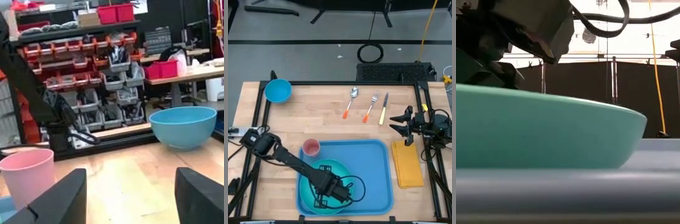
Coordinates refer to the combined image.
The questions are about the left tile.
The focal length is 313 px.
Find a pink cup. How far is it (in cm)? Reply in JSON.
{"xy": [28, 172], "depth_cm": 45.1}
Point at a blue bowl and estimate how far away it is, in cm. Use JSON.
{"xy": [183, 126], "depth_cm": 65.8}
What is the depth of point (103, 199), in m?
0.539
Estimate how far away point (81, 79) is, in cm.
238.6
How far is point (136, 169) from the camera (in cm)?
64.1
